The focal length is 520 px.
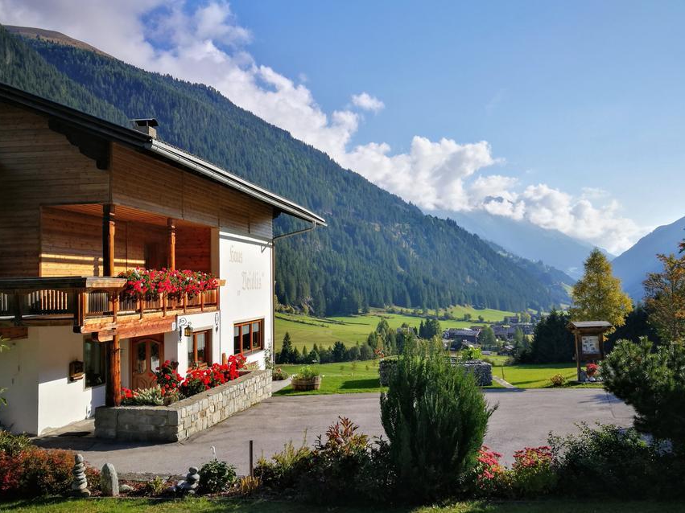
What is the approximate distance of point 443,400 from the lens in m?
8.36

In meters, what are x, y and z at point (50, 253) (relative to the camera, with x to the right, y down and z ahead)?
(-8.04, -0.08, 14.66)

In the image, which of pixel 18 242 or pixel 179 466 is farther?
pixel 18 242

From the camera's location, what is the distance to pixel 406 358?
8753 mm

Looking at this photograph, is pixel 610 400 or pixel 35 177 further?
pixel 610 400

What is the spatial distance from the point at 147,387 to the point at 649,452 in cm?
1473

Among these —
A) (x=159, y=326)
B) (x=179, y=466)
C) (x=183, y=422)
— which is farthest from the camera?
(x=159, y=326)

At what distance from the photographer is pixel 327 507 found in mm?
8480

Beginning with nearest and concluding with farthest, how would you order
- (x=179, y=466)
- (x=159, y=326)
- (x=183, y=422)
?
(x=179, y=466) → (x=183, y=422) → (x=159, y=326)

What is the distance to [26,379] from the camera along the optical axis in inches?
533

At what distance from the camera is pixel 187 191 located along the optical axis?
59.1ft

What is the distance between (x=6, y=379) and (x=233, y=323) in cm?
903

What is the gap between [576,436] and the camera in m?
12.2

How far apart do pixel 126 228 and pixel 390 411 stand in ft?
44.4

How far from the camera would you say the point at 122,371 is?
57.9 ft

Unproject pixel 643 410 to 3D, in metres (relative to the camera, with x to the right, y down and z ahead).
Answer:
(4.76, 2.44, 8.12)

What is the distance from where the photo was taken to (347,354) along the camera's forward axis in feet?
223

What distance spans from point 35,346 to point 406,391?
10132mm

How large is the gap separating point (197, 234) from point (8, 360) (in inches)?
330

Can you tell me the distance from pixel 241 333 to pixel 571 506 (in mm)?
16368

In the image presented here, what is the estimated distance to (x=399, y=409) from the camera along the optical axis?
28.0 feet

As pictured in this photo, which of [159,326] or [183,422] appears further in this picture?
[159,326]

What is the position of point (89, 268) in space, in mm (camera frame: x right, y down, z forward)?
(-7916, 393, 16638)
